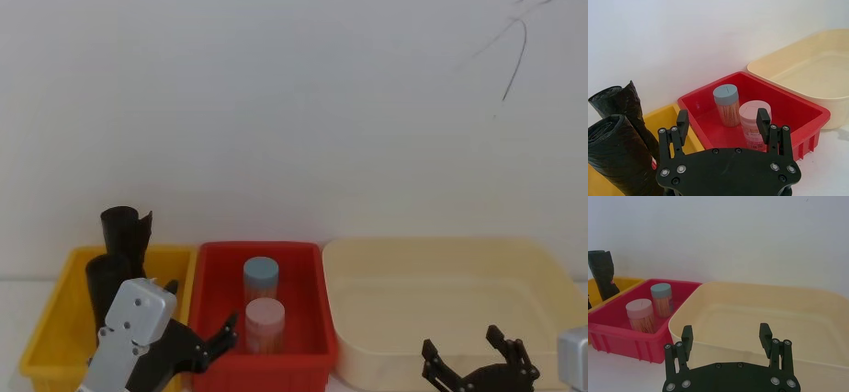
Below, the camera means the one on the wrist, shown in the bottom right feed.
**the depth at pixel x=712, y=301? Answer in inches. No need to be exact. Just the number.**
19

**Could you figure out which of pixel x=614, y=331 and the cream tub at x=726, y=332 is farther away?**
cream tub at x=726, y=332

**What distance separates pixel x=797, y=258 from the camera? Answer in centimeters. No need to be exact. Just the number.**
40

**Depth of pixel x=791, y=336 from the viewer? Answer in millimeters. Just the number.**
367

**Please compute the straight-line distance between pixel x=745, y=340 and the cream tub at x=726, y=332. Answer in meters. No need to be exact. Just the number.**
0.05

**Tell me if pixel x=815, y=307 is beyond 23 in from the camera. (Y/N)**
N

